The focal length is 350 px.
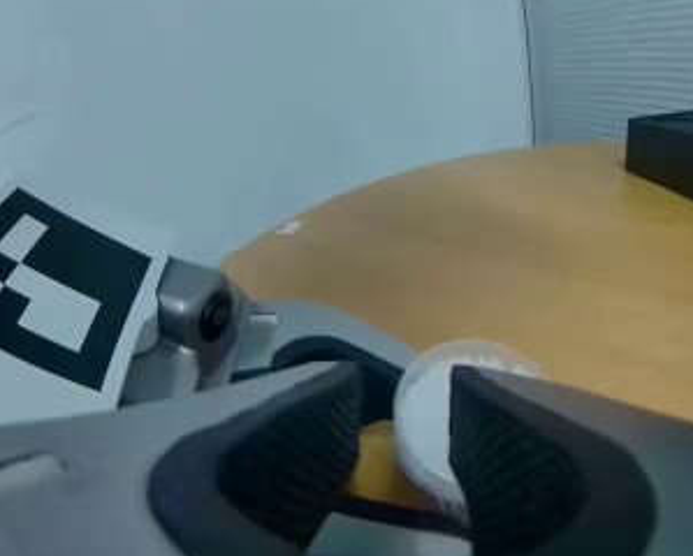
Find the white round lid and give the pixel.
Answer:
[425,418]

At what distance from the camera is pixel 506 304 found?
10.14 inches

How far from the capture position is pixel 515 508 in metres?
0.07

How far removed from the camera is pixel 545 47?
30.90 inches

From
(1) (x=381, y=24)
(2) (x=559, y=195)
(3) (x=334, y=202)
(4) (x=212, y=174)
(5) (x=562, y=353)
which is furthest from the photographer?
(4) (x=212, y=174)

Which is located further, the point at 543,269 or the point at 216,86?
the point at 216,86

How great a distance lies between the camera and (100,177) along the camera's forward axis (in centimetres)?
107.9

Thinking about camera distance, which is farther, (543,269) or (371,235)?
(371,235)

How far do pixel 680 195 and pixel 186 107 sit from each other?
1255 millimetres

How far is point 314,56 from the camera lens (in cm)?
97.1

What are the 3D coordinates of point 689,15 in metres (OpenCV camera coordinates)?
(0.676, -0.487, 0.352)

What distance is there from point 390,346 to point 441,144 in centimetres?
114.6

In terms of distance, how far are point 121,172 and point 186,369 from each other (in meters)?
1.24

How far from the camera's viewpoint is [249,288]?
0.37 meters

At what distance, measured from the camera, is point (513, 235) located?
338 millimetres

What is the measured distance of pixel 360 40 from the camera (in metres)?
0.96

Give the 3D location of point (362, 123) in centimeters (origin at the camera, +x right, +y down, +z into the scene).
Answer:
(4.4, -51.4, 109.2)

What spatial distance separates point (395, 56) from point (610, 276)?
3.443 ft
